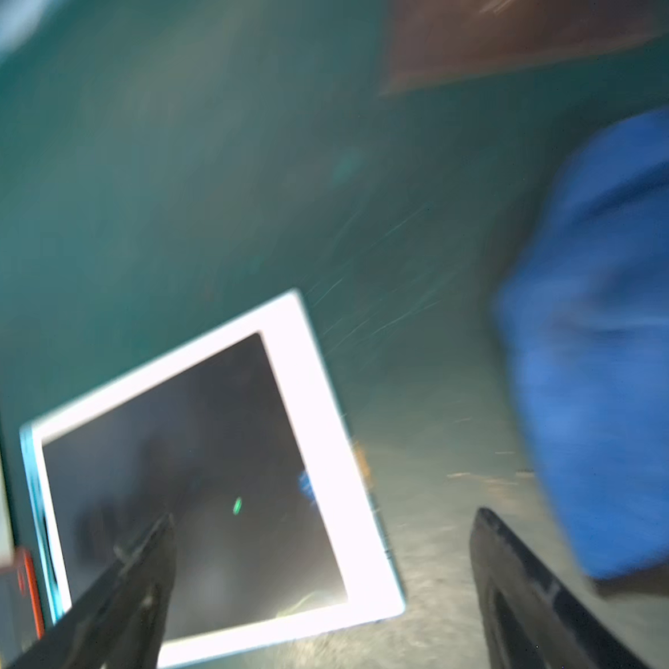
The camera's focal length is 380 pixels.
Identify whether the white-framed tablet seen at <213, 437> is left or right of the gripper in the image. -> Left
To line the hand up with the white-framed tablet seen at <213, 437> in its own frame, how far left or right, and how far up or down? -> Left by 7.3 centimetres, down by 9.9 centimetres
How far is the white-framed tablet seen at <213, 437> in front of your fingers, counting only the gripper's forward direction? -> 14.7 centimetres
